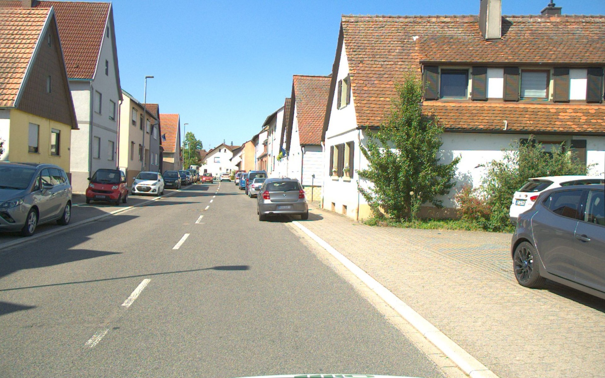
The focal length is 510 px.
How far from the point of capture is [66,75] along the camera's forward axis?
2550 centimetres

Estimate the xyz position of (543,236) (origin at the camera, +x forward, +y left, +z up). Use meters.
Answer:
(6.88, -3.18, -0.65)

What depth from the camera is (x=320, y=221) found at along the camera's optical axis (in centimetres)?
1650

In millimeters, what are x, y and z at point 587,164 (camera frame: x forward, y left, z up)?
(16179, -8914, 640)

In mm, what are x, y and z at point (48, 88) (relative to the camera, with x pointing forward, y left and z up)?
(23992, 12186, 4369)

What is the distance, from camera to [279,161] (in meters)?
49.0

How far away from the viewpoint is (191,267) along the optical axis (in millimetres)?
8335

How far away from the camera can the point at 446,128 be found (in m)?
17.1

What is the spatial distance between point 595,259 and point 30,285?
712cm

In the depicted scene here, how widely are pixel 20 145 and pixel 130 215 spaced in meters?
6.61

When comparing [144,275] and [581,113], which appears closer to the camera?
[144,275]

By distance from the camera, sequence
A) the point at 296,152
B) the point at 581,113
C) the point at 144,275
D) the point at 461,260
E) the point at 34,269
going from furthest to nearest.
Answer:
the point at 296,152 > the point at 581,113 > the point at 461,260 > the point at 34,269 > the point at 144,275

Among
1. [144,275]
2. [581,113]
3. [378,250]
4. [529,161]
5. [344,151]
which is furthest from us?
[344,151]

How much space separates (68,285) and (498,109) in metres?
14.5

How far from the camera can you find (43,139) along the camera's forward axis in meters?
23.4

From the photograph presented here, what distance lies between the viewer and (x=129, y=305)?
5.89 metres

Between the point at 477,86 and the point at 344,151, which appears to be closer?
the point at 477,86

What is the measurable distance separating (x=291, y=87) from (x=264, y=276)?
28.5 metres

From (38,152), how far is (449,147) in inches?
702

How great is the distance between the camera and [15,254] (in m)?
9.55

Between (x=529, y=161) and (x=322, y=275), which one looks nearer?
(x=322, y=275)

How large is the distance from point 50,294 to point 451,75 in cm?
1554

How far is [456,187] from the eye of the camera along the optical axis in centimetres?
1733
